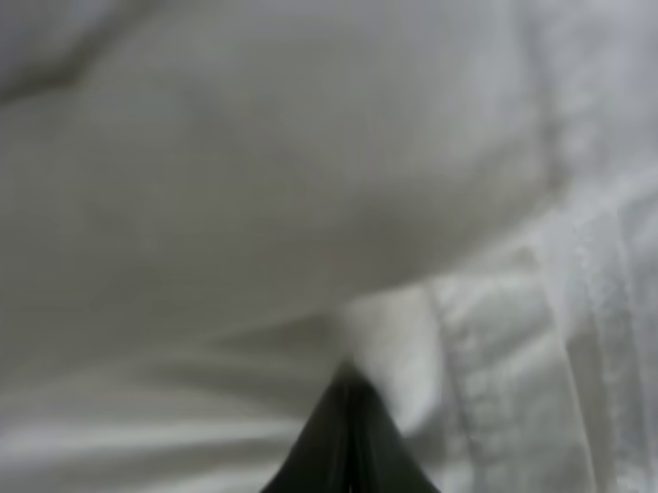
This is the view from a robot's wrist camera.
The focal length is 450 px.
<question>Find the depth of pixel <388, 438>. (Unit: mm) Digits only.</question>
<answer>68</answer>
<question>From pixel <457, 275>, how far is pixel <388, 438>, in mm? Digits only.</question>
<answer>35</answer>
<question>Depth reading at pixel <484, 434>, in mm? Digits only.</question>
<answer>94</answer>
